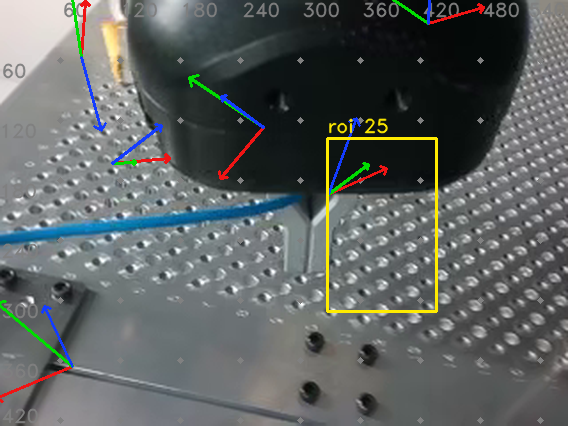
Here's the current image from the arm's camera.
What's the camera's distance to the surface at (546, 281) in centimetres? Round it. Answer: 37
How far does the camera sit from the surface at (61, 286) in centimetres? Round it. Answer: 29
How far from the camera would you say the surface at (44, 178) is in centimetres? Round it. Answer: 36
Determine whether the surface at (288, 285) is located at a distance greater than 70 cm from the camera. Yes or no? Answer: No
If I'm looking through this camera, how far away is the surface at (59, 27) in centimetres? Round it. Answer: 146
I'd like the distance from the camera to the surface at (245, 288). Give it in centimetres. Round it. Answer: 32
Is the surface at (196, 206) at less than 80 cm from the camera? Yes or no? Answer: Yes
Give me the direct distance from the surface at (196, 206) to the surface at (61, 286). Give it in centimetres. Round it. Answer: 11
